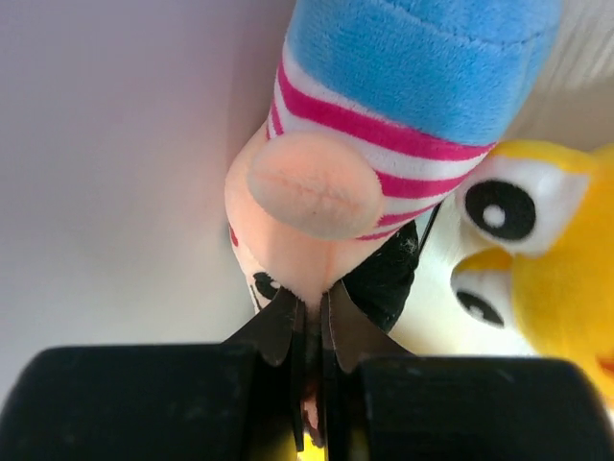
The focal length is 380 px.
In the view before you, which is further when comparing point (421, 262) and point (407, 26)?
point (421, 262)

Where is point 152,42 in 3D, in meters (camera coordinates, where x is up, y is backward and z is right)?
(0.045, -0.090, -0.039)

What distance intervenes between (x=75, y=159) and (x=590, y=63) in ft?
0.561

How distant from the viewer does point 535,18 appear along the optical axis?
0.278ft

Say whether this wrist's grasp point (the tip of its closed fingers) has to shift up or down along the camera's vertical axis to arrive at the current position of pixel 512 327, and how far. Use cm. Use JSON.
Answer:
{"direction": "down", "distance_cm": 2.0}

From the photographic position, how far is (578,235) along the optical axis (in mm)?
102

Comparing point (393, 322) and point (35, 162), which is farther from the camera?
point (393, 322)

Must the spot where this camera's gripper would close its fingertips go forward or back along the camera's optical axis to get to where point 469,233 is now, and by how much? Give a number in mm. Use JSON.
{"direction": "forward", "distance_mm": 40}

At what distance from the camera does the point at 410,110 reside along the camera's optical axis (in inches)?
3.49

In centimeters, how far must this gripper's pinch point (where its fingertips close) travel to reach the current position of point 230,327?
7.3

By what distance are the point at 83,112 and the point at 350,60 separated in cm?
6.0

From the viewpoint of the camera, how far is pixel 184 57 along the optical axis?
0.099 m

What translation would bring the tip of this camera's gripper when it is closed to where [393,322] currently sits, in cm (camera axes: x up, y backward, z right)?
(-2.1, -1.8, 3.6)

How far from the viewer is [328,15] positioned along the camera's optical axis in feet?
0.269

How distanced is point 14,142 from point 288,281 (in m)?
0.072

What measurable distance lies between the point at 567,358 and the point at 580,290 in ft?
0.092

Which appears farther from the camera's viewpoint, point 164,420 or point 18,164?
point 18,164

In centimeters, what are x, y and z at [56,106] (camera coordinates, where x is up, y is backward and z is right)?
(2.6, -7.6, -5.2)

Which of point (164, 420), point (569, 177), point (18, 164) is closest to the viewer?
point (164, 420)

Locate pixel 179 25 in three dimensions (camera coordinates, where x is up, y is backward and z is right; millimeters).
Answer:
(52, -94, -34)

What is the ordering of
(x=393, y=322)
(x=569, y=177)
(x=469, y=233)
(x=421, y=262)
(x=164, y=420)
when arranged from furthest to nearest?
1. (x=421, y=262)
2. (x=469, y=233)
3. (x=393, y=322)
4. (x=569, y=177)
5. (x=164, y=420)

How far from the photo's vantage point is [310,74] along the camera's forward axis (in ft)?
0.296

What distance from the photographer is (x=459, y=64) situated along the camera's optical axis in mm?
82

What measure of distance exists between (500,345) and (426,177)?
0.163 metres

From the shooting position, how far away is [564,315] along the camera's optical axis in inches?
4.35

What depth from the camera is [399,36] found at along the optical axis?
7.9cm
